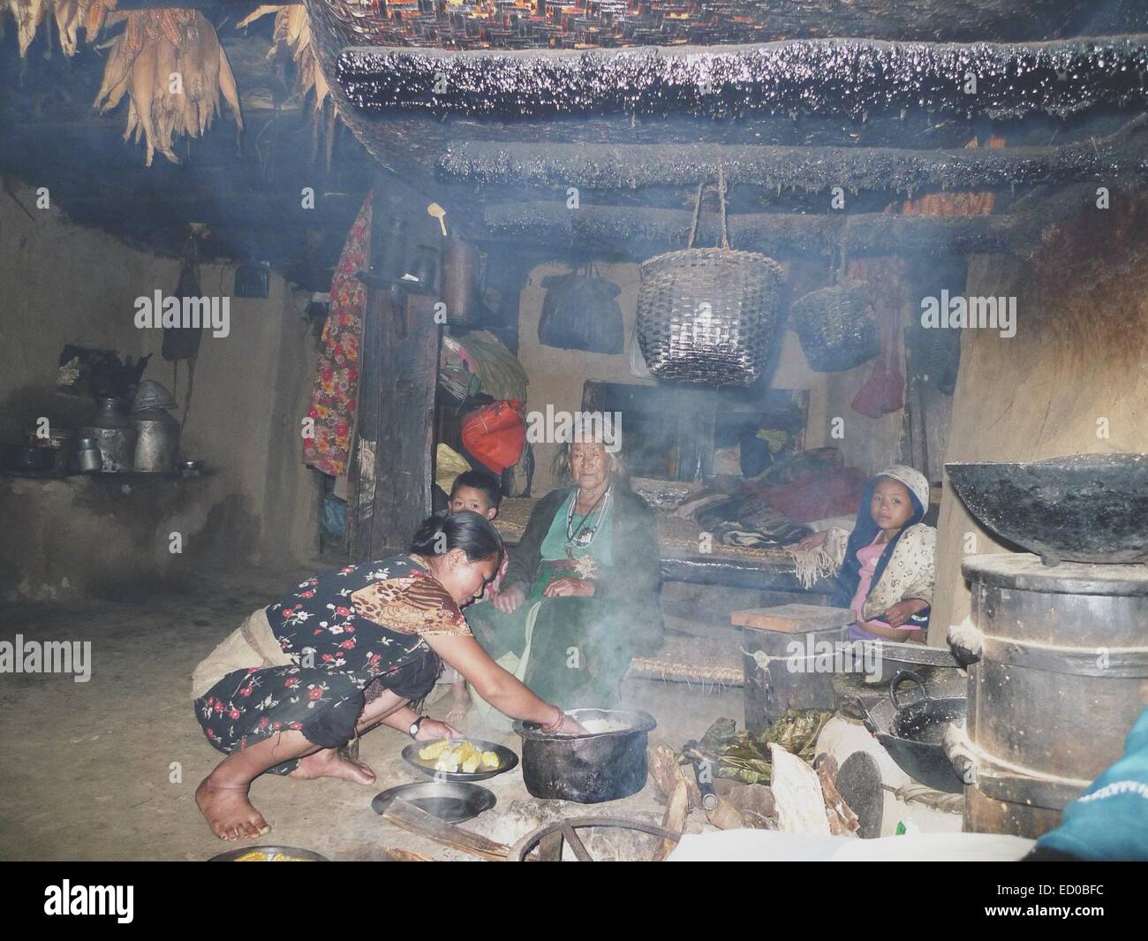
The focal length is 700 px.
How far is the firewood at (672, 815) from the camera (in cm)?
290.4
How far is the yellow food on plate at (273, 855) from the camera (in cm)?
248.6
